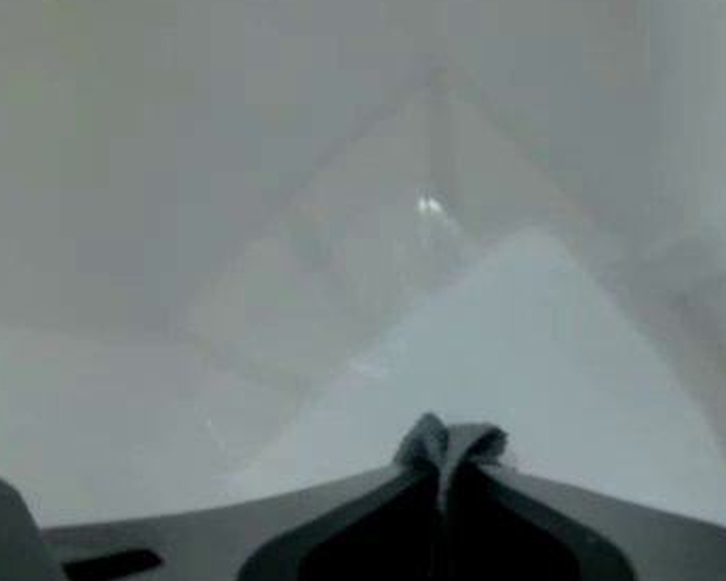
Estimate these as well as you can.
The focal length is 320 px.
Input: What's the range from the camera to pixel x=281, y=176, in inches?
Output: 6.4 inches
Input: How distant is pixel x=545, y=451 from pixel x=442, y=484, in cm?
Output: 4.7 centimetres
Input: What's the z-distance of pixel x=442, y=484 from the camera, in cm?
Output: 9.0 centimetres
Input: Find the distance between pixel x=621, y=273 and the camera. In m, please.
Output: 0.101 metres
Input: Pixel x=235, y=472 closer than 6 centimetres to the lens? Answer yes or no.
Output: no
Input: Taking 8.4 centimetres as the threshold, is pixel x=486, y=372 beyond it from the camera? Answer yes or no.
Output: yes
